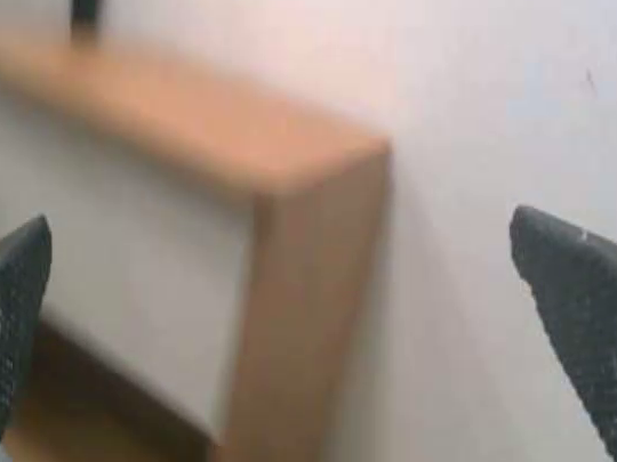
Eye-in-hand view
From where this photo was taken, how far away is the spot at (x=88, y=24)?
About 809 millimetres from the camera.
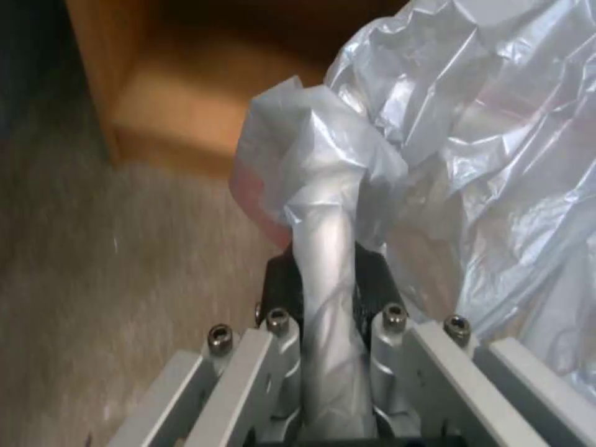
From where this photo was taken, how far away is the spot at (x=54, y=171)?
About 388 millimetres from the camera.
